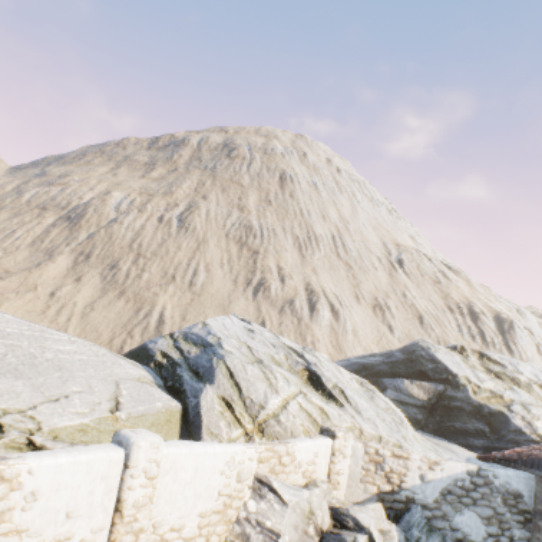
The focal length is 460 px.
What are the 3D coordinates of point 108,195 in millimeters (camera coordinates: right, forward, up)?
(-22224, 61313, 10201)

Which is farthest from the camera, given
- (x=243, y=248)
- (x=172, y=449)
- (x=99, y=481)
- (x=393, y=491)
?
(x=243, y=248)

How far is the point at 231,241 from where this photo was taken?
56.1m

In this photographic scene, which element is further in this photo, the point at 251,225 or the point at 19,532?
the point at 251,225

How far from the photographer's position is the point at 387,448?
12724 millimetres

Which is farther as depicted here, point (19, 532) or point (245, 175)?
point (245, 175)

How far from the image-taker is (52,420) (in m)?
9.18

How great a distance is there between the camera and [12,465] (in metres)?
6.15

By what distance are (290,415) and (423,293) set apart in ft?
164

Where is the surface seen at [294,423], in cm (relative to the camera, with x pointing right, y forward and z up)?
(64, 1303, -434)

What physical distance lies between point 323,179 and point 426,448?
64720 mm

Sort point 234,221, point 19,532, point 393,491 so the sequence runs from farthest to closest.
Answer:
point 234,221
point 393,491
point 19,532

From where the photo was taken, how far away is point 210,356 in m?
13.7

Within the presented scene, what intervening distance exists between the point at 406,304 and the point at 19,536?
53.2m

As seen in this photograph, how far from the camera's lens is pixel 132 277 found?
4680cm

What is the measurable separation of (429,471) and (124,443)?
8.84 m

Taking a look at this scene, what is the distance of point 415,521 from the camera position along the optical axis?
12.2 metres

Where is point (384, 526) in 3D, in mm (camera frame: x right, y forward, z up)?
(2824, 11607, -6409)

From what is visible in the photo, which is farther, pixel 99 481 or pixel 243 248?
pixel 243 248

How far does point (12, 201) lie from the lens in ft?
200

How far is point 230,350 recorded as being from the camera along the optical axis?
1411cm

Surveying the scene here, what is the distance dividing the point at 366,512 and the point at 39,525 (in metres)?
7.96

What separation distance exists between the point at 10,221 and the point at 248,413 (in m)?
53.7
